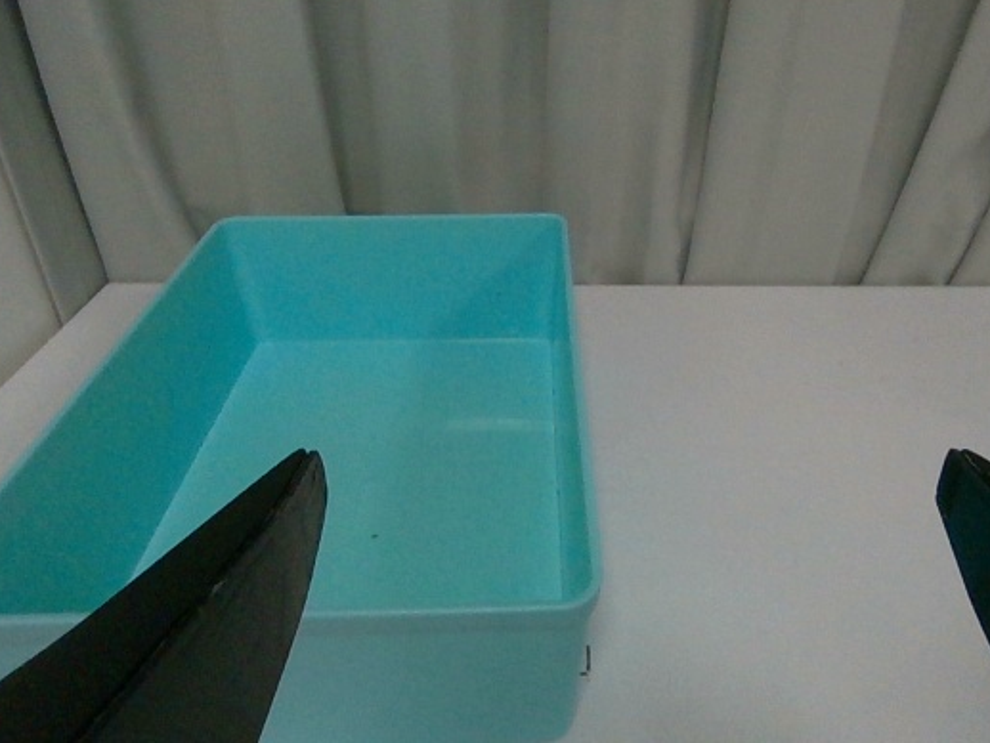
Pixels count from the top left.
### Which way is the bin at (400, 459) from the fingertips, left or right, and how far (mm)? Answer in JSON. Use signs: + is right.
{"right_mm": -99}

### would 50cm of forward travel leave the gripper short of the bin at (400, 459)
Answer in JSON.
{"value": false}

